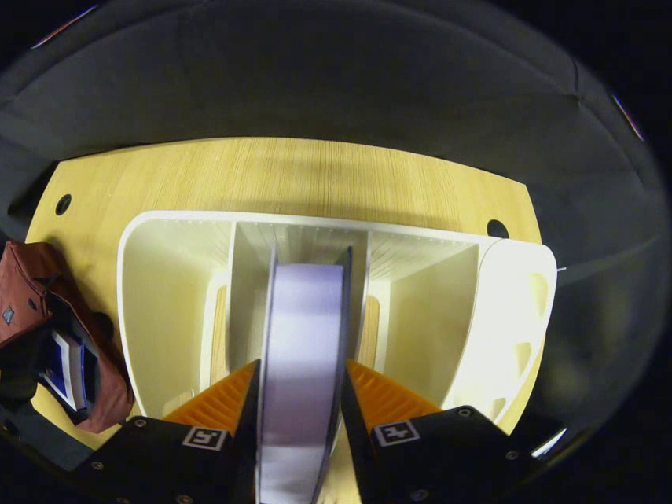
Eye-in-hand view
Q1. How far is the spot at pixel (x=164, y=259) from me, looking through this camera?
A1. 17.5 cm.

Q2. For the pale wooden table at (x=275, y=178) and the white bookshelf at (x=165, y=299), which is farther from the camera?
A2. The pale wooden table.

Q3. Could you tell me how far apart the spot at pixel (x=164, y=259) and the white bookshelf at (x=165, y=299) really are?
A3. 4.4 cm.

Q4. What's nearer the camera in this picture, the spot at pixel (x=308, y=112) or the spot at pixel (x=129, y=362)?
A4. The spot at pixel (x=129, y=362).

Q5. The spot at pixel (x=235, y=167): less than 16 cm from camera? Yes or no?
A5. No.

